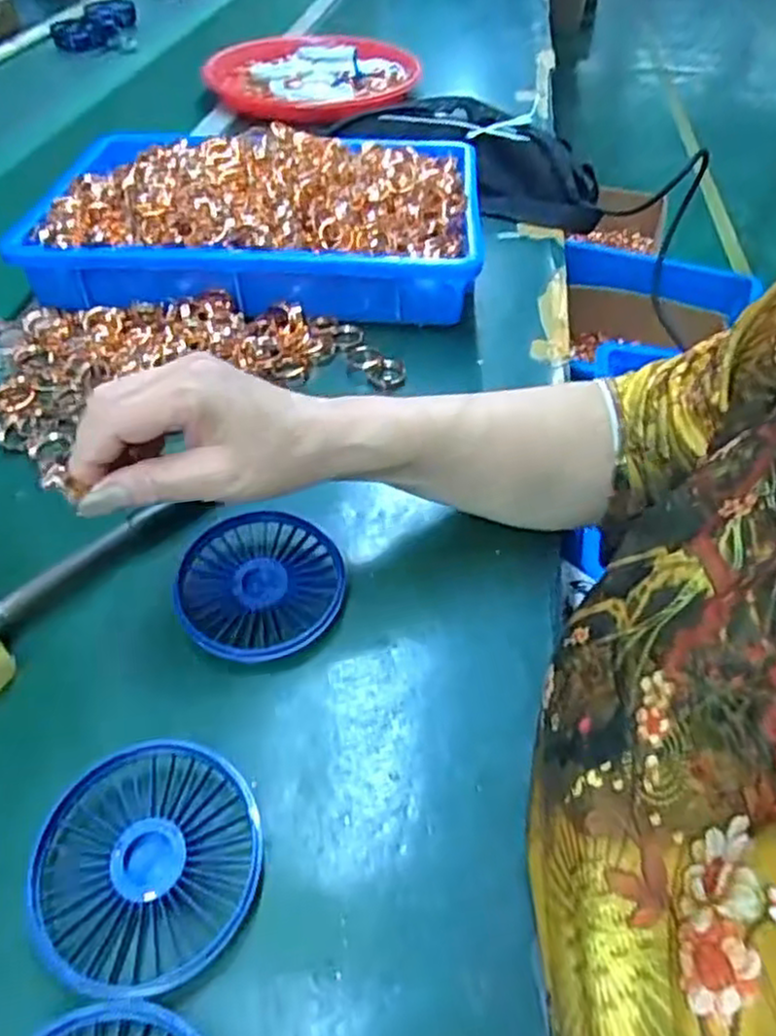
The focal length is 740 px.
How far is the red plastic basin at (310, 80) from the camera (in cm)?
103.7
